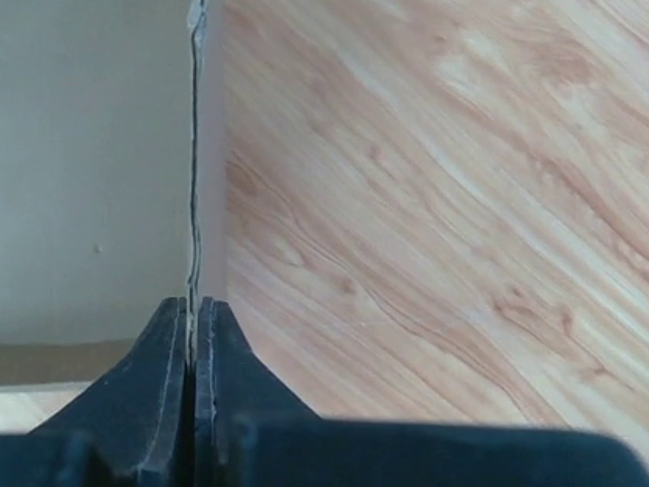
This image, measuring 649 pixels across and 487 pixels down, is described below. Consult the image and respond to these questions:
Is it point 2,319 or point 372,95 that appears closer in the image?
point 2,319

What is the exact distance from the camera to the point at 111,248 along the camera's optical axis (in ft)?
1.243

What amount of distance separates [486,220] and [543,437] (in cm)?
41.3

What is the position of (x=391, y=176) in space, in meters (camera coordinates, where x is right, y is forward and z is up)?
(0.038, 0.424, 0.041)

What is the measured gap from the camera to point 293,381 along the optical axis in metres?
0.413

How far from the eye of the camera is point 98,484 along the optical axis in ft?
0.130

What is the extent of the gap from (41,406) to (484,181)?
0.304 m

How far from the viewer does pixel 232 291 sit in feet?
1.315

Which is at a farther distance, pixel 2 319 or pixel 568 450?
pixel 2 319

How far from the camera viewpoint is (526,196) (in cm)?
44.6

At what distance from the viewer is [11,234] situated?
364mm

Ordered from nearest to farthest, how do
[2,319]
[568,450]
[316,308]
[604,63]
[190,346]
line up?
1. [568,450]
2. [190,346]
3. [2,319]
4. [316,308]
5. [604,63]

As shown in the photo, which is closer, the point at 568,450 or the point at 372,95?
the point at 568,450

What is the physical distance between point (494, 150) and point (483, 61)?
5.5 cm

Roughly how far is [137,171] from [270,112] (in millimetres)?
87

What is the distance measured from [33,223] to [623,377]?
1.247 feet

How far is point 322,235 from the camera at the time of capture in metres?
0.414

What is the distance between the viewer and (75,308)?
0.374m

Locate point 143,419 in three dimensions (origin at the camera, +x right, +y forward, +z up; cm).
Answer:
(-2.2, 7.9, -2.1)

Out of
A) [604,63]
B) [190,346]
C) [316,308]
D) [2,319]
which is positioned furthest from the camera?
[604,63]

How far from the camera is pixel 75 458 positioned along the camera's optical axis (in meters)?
0.035

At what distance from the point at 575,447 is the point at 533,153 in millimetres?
430

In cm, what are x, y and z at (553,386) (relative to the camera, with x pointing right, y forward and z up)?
(13.9, 45.5, -9.0)
